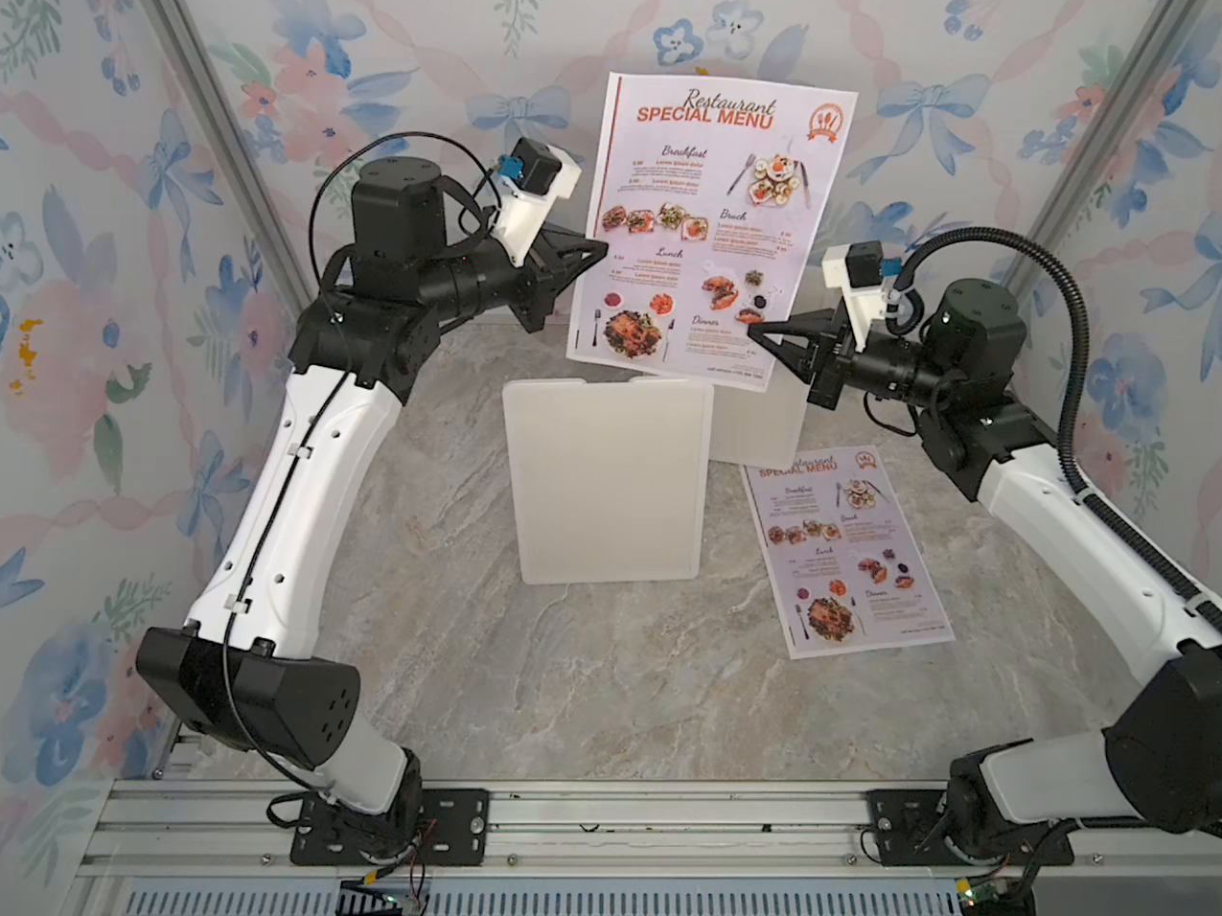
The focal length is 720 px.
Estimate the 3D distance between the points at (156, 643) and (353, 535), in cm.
57.0
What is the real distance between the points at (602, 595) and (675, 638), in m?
0.11
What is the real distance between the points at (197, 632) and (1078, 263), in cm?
118.5
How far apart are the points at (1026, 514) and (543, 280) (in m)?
0.41
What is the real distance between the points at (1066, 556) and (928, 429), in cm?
14.1
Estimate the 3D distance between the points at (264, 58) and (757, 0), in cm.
62.8
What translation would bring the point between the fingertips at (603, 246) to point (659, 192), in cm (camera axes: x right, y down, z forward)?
4.9, -4.0, -3.4
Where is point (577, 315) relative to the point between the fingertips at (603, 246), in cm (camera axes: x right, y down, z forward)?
-2.6, 5.8, 5.1
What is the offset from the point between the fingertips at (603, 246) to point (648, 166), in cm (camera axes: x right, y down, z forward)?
3.8, -5.7, -5.3
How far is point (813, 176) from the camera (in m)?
0.62
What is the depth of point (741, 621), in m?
0.90
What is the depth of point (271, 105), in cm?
96.6
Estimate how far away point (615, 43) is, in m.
0.91
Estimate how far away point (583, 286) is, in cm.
68.3
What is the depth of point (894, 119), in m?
0.99
